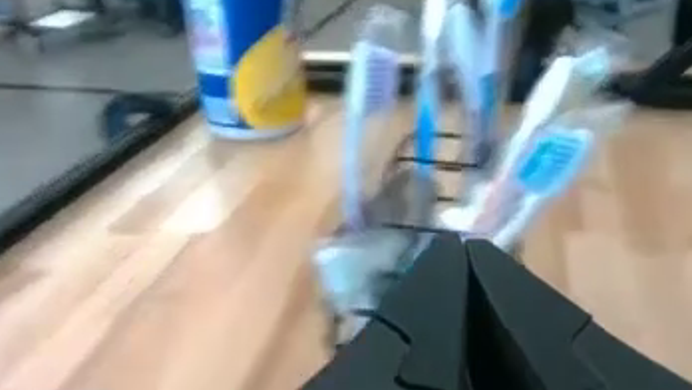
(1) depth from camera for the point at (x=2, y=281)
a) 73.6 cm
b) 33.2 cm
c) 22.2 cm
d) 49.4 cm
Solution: d
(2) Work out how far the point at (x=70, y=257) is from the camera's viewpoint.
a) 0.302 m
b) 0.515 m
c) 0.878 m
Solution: b
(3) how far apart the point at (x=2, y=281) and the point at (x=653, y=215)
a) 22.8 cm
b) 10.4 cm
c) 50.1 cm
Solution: c
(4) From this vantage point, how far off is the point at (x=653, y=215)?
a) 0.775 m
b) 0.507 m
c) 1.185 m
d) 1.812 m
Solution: b
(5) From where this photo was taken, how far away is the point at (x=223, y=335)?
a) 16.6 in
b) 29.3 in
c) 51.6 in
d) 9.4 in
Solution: a
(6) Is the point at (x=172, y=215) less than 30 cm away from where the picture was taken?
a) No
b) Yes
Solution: a
